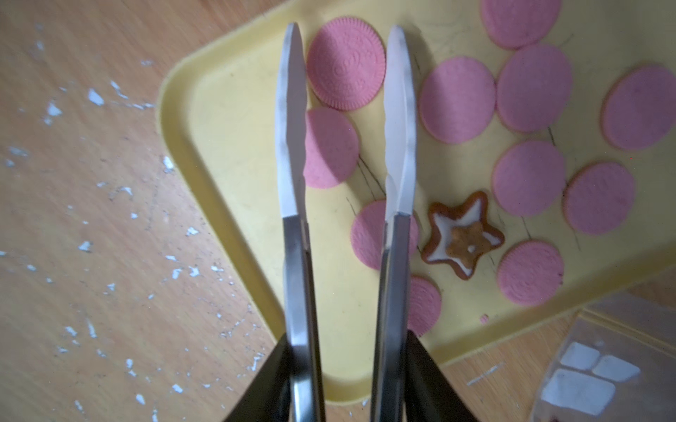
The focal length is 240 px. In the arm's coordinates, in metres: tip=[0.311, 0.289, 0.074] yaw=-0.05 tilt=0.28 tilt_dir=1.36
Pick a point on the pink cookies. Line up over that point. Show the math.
Pink cookies: at (457, 103)
Where the gripper would land: (339, 273)
Error right in the image ≈ 0.066 m
Error up in the image ≈ 0.098 m
Image right, in the arm's axes = (cos(yaw), sin(yaw)) = (cos(-0.05), sin(-0.05)) = (0.999, -0.050)
Image up, in the arm's axes = (-sin(yaw), cos(yaw)) = (0.050, 0.999)
Move = error right × image right + error up × image up = 0.066 × (0.999, -0.050) + 0.098 × (0.050, 0.999) = (0.071, 0.095) m
New position = tip + move = (0.311, 0.289) + (0.071, 0.095) = (0.382, 0.384) m
Length of the move = √(0.071² + 0.095²) = 0.119 m
Lined up already (within 0.02 m)? 0.119 ≥ 0.02, so no
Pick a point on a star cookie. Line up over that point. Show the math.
Star cookie: at (463, 233)
Where the gripper would land: (339, 273)
Error right in the image ≈ 0.071 m
Error up in the image ≈ 0.031 m
Image right, in the arm's axes = (cos(yaw), sin(yaw)) = (cos(-0.05), sin(-0.05)) = (0.999, -0.050)
Image up, in the arm's axes = (-sin(yaw), cos(yaw)) = (0.050, 0.999)
Move = error right × image right + error up × image up = 0.071 × (0.999, -0.050) + 0.031 × (0.050, 0.999) = (0.072, 0.027) m
New position = tip + move = (0.311, 0.289) + (0.072, 0.027) = (0.383, 0.316) m
Length of the move = √(0.072² + 0.027²) = 0.077 m
Lined up already (within 0.02 m)? 0.077 ≥ 0.02, so no
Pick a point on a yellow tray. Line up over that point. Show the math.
Yellow tray: at (226, 127)
Where the gripper would land: (339, 273)
Error right in the image ≈ -0.065 m
Error up in the image ≈ 0.085 m
Image right, in the arm's axes = (cos(yaw), sin(yaw)) = (cos(-0.05), sin(-0.05)) = (0.999, -0.050)
Image up, in the arm's axes = (-sin(yaw), cos(yaw)) = (0.050, 0.999)
Move = error right × image right + error up × image up = -0.065 × (0.999, -0.050) + 0.085 × (0.050, 0.999) = (-0.061, 0.088) m
New position = tip + move = (0.311, 0.289) + (-0.061, 0.088) = (0.250, 0.377) m
Length of the move = √((-0.061)² + 0.088²) = 0.107 m
Lined up already (within 0.02 m)? 0.107 ≥ 0.02, so no
